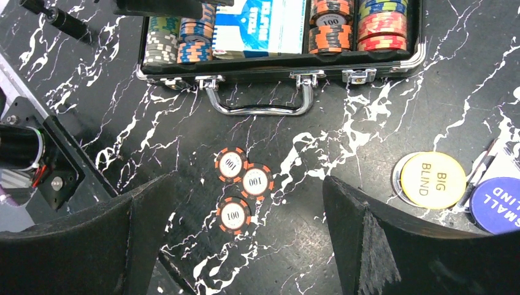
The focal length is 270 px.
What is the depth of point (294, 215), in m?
0.269
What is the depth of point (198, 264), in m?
0.297
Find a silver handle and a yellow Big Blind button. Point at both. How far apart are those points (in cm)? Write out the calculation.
Silver handle: pixel (258, 110), depth: about 28.6 cm
Yellow Big Blind button: pixel (432, 179), depth: about 22.5 cm
Offset across the image: about 16.3 cm
Depth offset = 28.6 - 22.5 = 6.1 cm
Total distance = sqrt(offset across the image^2 + depth offset^2) = sqrt(16.3^2 + 6.1^2) = 17.4 cm
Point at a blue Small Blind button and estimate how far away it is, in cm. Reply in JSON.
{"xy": [499, 203], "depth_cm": 20.8}
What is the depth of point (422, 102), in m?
0.243
